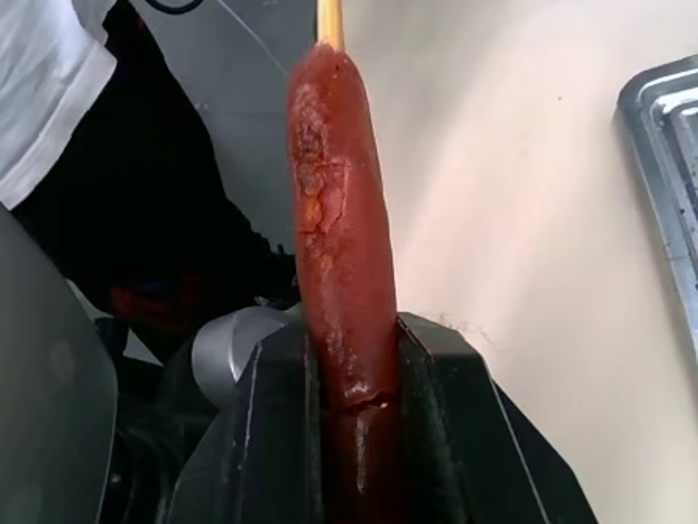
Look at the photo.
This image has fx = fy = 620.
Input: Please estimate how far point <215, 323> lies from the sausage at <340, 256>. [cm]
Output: 37.0 cm
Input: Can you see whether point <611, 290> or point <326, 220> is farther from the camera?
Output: point <611, 290>
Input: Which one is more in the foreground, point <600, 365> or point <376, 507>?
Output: point <376, 507>
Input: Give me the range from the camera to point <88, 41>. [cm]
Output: 52.6 cm
